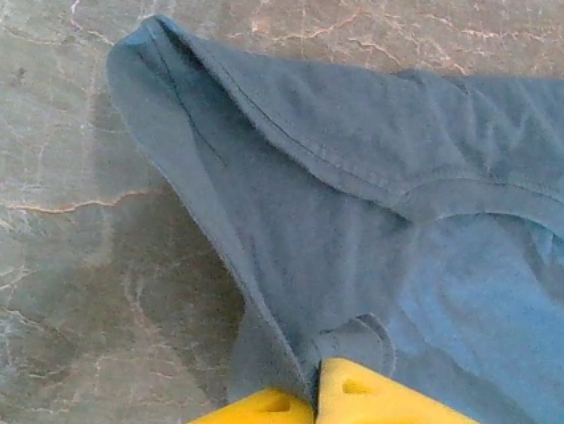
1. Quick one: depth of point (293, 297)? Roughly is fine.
Roughly 26 centimetres.
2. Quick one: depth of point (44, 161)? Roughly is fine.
About 22 centimetres.
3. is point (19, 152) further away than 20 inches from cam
No
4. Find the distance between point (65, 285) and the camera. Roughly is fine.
22 centimetres or so.
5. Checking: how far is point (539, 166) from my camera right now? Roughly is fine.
It's about 31 centimetres away.
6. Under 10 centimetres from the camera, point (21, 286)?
No
